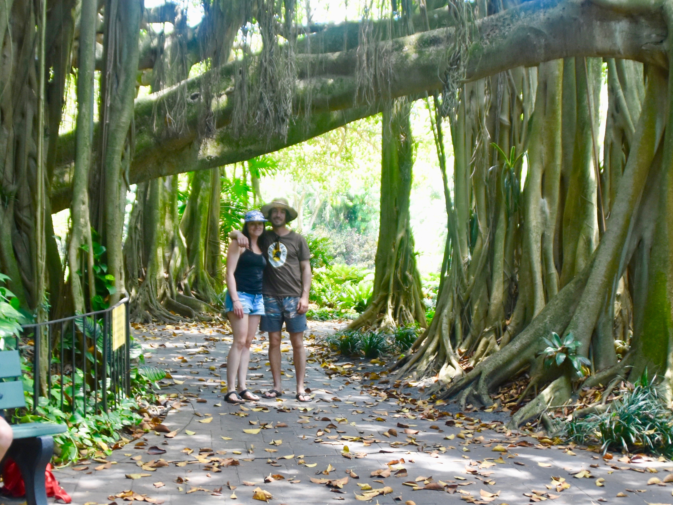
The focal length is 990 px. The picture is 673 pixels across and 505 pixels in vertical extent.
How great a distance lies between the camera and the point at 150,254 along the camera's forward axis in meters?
15.5

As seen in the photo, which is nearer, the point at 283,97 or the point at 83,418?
the point at 83,418

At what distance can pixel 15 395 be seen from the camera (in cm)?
444

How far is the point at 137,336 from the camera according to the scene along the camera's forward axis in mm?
12985

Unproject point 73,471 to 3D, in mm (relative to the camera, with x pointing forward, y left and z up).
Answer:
(5014, 1339, -1115)

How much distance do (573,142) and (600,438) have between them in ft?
10.2

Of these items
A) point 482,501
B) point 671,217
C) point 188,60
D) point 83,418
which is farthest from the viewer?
point 188,60

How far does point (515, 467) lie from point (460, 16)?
9.74 feet

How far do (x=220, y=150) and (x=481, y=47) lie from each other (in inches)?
106

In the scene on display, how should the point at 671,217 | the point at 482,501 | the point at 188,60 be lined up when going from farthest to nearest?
the point at 188,60 > the point at 671,217 > the point at 482,501

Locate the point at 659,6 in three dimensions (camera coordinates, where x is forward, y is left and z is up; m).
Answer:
(7.06, -2.25, 1.72)

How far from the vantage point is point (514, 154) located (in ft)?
30.7

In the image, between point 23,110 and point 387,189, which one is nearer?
point 23,110

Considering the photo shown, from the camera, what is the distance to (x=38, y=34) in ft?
26.2

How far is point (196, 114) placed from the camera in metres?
8.27

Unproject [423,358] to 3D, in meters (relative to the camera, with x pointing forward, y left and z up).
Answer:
(9.17, -0.79, -0.97)

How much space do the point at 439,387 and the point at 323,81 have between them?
2.61 m

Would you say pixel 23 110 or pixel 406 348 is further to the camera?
pixel 406 348

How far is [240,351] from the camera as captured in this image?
734 cm

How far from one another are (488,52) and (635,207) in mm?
1526

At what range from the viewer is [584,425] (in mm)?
6196

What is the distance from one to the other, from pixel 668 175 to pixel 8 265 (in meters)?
4.65

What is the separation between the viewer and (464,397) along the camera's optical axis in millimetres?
7415
